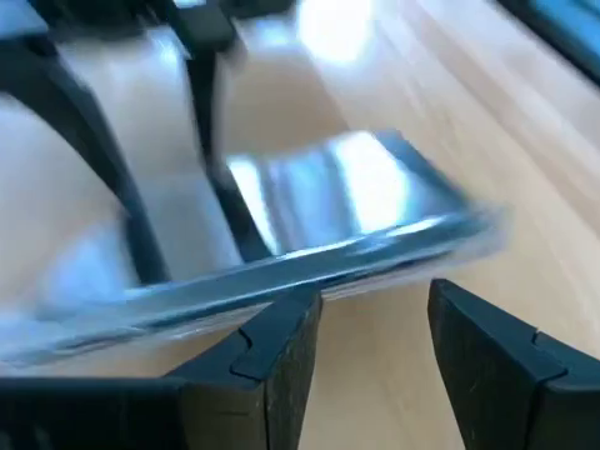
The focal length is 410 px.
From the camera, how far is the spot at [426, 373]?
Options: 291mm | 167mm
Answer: 167mm
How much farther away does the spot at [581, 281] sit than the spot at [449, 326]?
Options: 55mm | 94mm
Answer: 94mm
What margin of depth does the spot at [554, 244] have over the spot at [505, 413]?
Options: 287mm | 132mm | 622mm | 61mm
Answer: 132mm
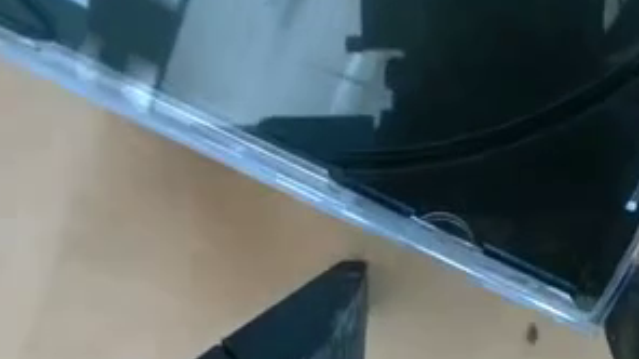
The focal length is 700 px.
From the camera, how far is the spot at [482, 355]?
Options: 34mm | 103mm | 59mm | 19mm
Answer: 103mm
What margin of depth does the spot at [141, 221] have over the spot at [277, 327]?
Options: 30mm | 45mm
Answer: 30mm
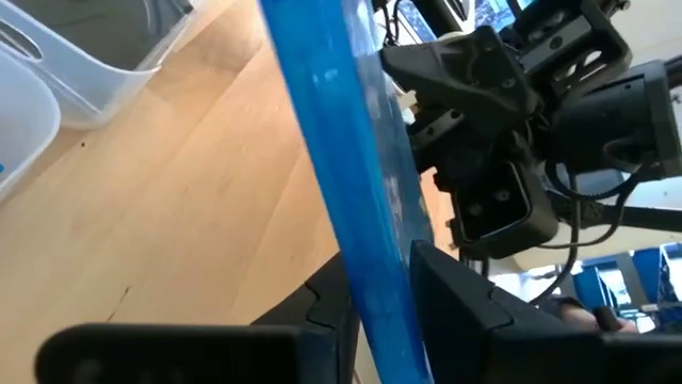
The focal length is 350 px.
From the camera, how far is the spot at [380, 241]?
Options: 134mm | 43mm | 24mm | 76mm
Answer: 76mm
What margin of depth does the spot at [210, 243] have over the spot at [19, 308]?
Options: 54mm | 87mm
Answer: 87mm
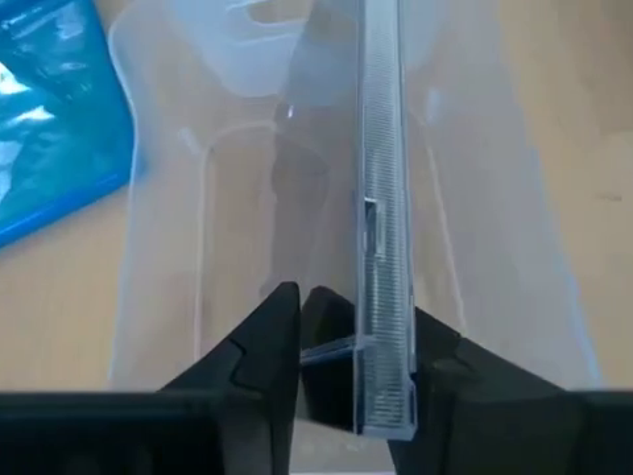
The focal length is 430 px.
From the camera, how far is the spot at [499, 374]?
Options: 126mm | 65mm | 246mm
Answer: 65mm
